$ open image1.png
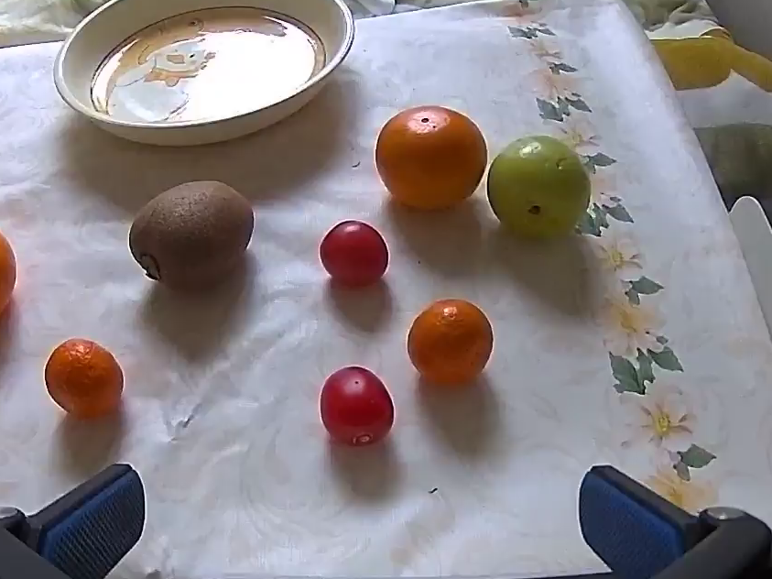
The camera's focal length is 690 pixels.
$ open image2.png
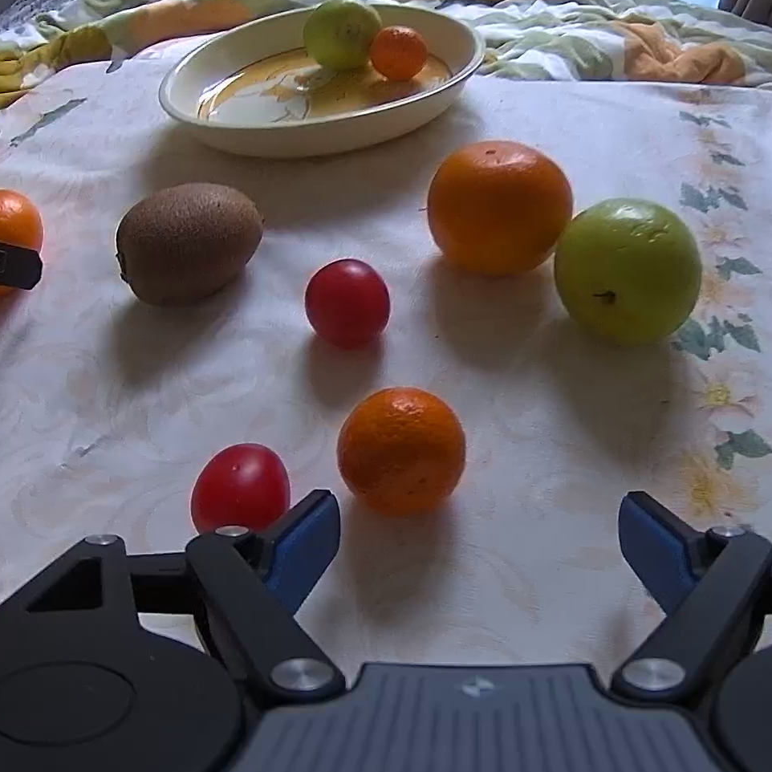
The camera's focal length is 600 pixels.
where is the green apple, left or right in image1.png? right
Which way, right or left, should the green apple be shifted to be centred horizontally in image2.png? left
